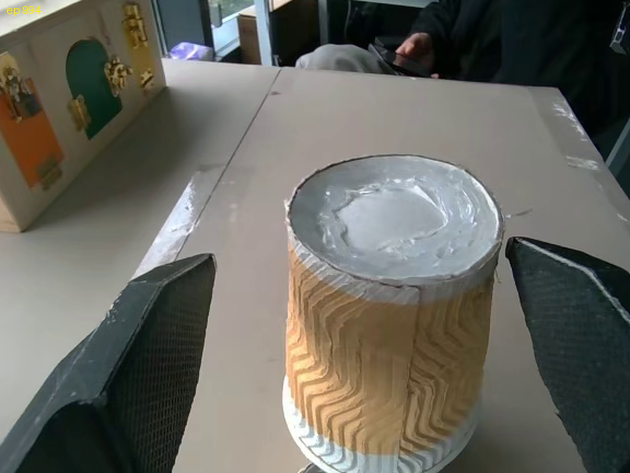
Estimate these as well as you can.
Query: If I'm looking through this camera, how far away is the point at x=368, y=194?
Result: 113 mm
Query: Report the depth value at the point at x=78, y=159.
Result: 400 mm
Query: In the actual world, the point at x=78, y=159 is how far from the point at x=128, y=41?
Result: 152 mm
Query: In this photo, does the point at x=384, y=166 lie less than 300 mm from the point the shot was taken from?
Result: Yes
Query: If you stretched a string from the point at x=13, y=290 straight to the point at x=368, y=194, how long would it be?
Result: 298 mm
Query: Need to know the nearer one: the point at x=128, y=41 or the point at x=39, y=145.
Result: The point at x=39, y=145
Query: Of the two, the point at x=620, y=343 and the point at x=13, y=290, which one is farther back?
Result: The point at x=13, y=290
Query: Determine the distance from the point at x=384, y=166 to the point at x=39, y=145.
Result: 338 mm
